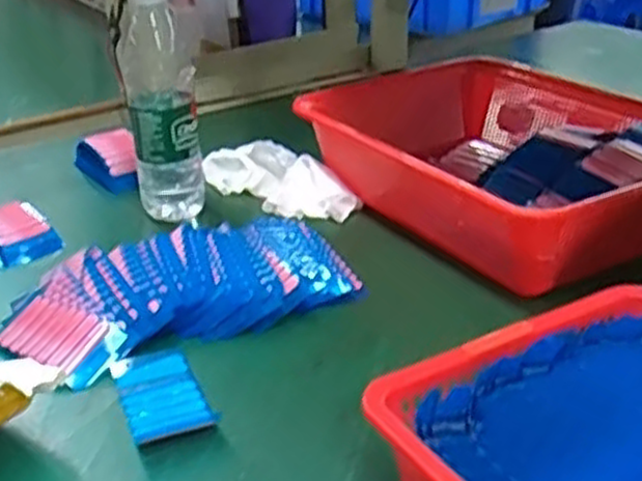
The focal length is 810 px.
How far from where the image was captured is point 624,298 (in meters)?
0.531

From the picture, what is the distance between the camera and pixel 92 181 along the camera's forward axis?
0.917 m

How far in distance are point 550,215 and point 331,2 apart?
888 mm

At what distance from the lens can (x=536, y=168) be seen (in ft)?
2.317

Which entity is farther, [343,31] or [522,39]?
[522,39]

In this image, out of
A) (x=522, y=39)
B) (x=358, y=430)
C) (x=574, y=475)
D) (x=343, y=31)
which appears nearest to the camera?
(x=574, y=475)

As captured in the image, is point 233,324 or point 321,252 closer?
point 233,324

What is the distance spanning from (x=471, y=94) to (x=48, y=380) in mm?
657

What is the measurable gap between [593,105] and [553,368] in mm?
475

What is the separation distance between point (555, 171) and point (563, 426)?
315 mm

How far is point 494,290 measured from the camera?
0.712 m

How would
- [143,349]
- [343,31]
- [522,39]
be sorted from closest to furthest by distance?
1. [143,349]
2. [343,31]
3. [522,39]

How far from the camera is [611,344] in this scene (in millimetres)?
499

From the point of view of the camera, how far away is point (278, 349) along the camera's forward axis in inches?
23.74

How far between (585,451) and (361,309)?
264 millimetres

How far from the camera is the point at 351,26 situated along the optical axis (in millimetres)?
1379

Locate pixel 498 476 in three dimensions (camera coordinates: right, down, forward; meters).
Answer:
(0.086, 0.115, 0.398)

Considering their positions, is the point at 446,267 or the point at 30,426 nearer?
the point at 30,426

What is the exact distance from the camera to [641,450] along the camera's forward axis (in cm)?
41.1

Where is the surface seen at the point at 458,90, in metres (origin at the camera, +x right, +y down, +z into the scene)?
(0.160, -0.175, 0.974)

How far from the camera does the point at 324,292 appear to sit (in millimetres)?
651

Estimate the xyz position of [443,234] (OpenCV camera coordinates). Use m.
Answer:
(0.112, -0.005, 0.764)

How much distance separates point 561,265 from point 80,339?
0.373 metres
